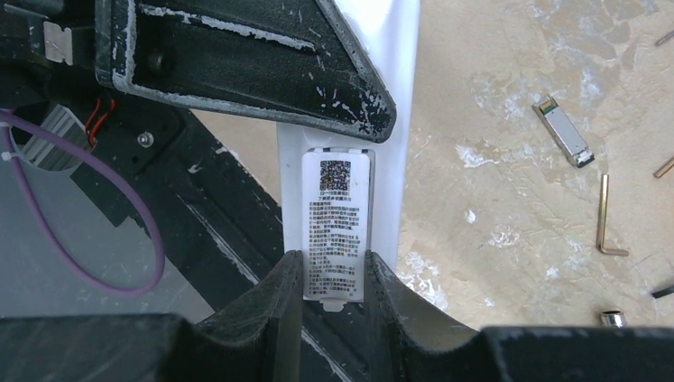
1. Say which is nearer to the lens: the point at (x=232, y=150) or the point at (x=217, y=366).
the point at (x=217, y=366)
2. Camera-to-point at (x=372, y=126) range, in meters?
0.126 meters
3. The point at (x=464, y=68) or the point at (x=254, y=54), farther from camera?
the point at (x=464, y=68)
